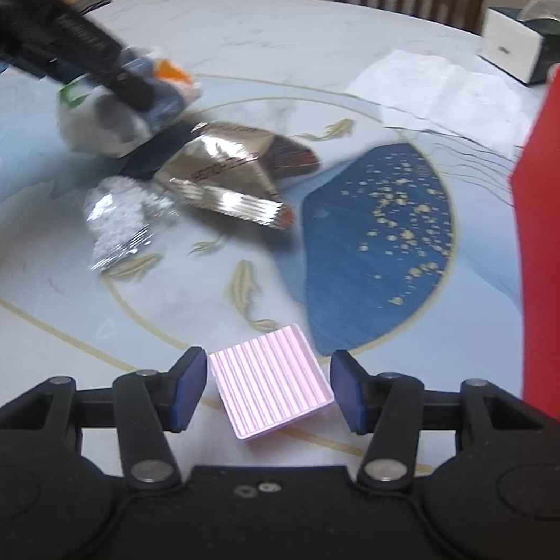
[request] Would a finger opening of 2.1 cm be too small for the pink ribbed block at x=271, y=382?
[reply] yep
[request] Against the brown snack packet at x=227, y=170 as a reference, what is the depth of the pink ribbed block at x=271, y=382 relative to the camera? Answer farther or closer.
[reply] closer
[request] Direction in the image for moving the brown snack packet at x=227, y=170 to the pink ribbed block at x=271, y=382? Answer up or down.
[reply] down
